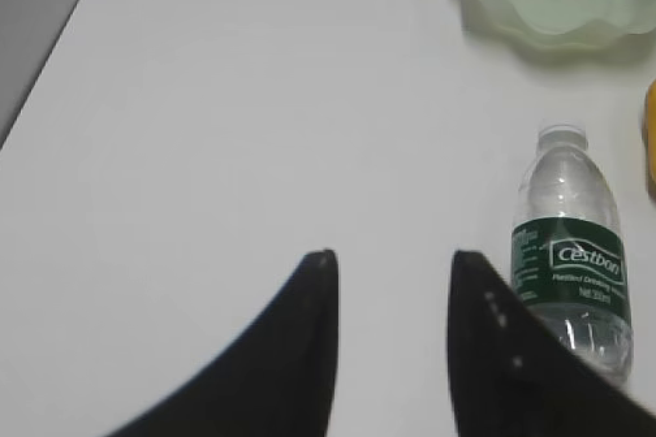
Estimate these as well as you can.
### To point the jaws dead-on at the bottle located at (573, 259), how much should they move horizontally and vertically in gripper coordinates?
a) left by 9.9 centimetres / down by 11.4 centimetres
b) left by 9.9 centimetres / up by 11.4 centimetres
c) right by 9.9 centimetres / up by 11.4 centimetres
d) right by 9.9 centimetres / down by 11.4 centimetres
d) right by 9.9 centimetres / down by 11.4 centimetres

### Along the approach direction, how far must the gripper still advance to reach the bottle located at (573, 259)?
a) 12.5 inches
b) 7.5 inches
b) 7.5 inches

